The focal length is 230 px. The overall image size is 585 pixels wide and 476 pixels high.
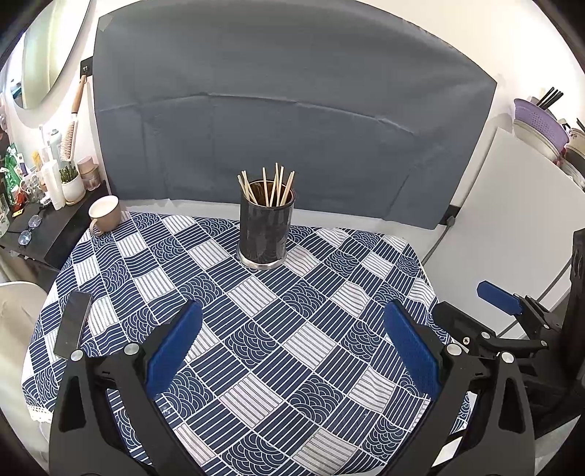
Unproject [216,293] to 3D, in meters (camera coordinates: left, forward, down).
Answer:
(0.149, 0.419, 0.110)

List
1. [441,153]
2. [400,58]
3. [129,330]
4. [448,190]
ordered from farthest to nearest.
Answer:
[448,190]
[441,153]
[400,58]
[129,330]

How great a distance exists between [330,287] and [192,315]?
0.409 meters

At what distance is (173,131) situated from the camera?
46.9cm

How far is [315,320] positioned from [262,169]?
15.34 inches

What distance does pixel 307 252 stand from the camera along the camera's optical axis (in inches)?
21.55

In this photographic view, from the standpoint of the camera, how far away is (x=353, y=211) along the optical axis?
66.9cm

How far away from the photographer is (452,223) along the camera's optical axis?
700 millimetres

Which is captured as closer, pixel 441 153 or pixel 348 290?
pixel 348 290

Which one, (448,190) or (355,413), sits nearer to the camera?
(355,413)

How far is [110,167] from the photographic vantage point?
501 millimetres

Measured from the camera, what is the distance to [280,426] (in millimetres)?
254

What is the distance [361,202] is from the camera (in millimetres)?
648

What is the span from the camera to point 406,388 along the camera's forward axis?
1.028 ft

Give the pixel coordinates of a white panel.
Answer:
(512,219)

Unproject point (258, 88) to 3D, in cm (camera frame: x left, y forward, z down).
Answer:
(7.6, 42.0, -33.7)

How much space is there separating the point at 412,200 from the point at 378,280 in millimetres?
315

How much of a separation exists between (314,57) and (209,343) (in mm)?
610

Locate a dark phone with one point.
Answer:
(73, 323)

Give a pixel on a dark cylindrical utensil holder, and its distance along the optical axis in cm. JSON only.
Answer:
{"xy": [264, 230], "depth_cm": 42.4}

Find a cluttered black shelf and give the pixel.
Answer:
(33,223)

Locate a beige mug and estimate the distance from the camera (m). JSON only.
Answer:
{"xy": [105, 212], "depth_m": 0.434}
